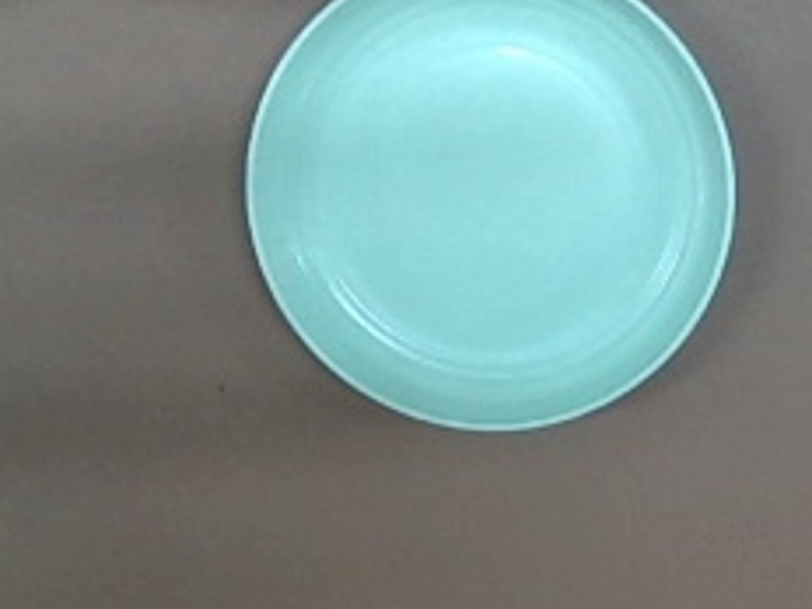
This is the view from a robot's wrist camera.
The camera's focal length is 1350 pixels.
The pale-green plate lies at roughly 56.5cm from the camera.
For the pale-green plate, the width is 20.1cm.
